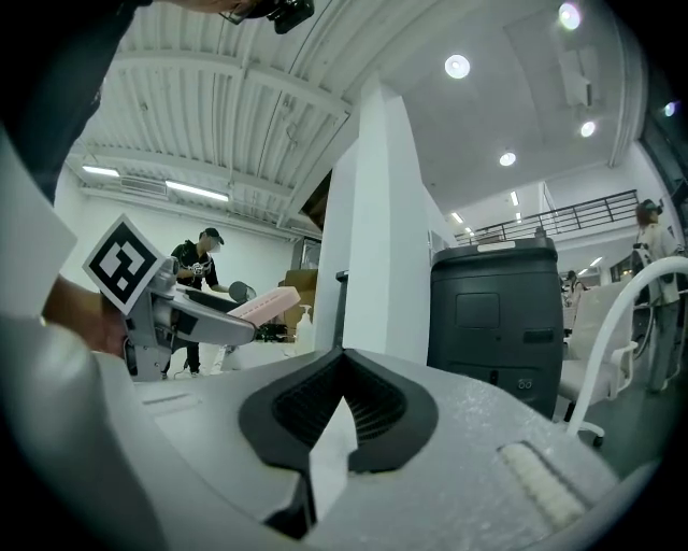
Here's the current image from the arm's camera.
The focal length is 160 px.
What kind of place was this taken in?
It looks like a large indoor workspace with white walls, a high beamed ceiling and a railed upper level.

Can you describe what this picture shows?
A fisheye view from a gripper shows a bright indoor space with a square black-and-white marker, a white pillar, a large black container, an office chair and a few people in the background.

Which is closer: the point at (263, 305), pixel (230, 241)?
the point at (263, 305)

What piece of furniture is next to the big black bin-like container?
A pale office chair on wheels is next to it.

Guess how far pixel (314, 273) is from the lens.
147 cm

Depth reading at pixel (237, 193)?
257 cm

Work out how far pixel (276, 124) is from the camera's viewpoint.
139 cm

